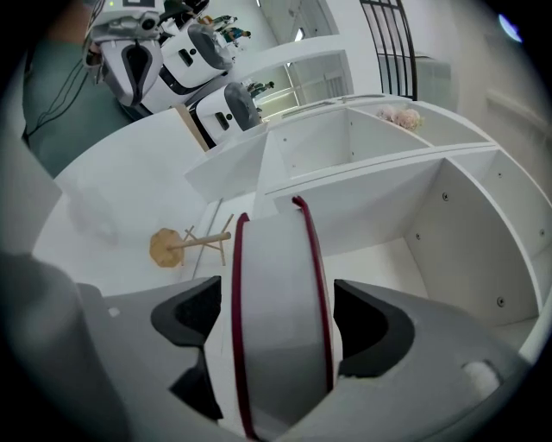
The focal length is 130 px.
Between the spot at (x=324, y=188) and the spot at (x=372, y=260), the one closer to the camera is the spot at (x=324, y=188).
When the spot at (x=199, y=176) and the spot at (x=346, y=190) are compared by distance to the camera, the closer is the spot at (x=346, y=190).
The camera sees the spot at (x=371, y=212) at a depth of 7.9 inches.
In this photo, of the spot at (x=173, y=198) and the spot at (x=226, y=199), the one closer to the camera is the spot at (x=173, y=198).
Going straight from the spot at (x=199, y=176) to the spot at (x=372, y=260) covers 31.1 inches.
